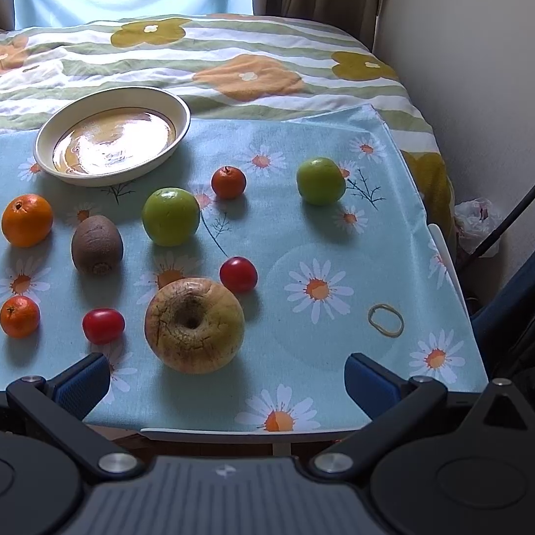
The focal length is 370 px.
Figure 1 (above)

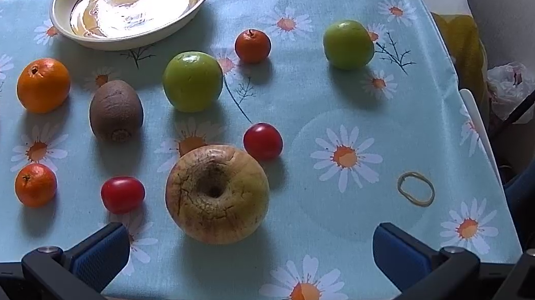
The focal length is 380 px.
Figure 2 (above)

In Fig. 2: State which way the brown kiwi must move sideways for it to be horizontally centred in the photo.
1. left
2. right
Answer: 2
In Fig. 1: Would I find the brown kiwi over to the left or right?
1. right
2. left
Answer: 2
